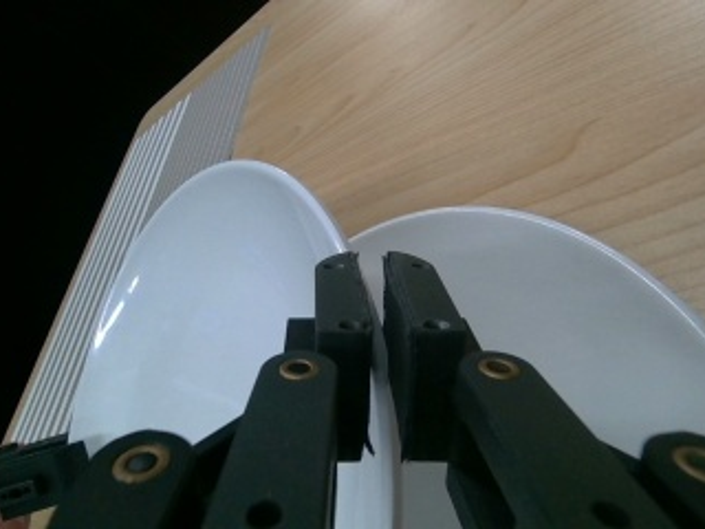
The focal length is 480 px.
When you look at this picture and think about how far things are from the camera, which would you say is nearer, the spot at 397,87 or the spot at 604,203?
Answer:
the spot at 604,203
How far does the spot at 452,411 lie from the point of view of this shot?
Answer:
roughly 7.4 cm
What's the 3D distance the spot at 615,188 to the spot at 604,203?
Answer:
roughly 0.6 cm
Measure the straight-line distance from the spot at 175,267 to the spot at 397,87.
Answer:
roughly 16.1 cm
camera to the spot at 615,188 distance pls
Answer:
roughly 16.4 cm
